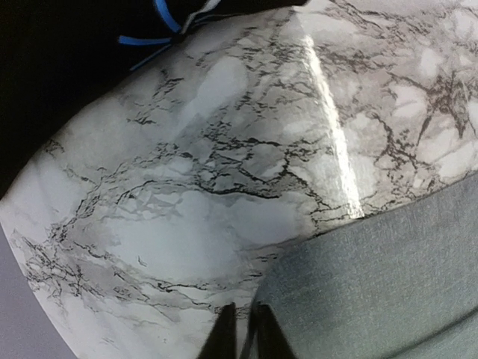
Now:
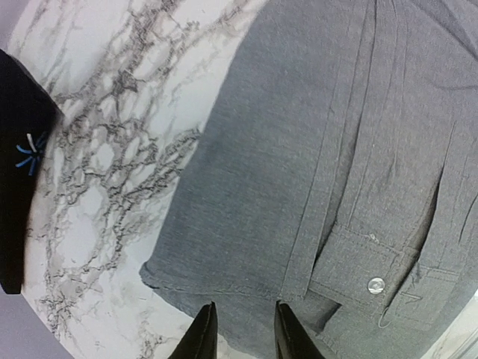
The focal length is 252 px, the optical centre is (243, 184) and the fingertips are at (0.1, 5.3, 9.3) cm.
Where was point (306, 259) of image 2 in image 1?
out of view
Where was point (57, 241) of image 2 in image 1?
[119, 214]
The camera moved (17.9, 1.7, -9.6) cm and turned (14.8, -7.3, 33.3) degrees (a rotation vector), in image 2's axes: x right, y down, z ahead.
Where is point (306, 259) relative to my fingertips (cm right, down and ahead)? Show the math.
In image 1: out of view, so can't triangulate
Depth by eye ≈ 16.4 cm
Right of the camera ≈ 4.3 cm
Down from the camera ≈ 5.1 cm
From the fingertips = (right, down, depth) − fingertips = (4.3, 5.1, 16.4) − (0.1, 5.3, 9.3) = (4.2, -0.2, 7.1) cm
Between the fingers? no
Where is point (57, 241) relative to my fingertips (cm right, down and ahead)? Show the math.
In image 1: (119, 214)
Lens distortion: too large to triangulate
Depth by eye ≈ 22.1 cm
Right of the camera ≈ -20.6 cm
Down from the camera ≈ 6.2 cm
From the fingertips = (right, down, depth) − fingertips = (-20.6, 6.2, 22.1) − (0.1, 5.3, 9.3) = (-20.7, 0.9, 12.8) cm
Between the fingers? no
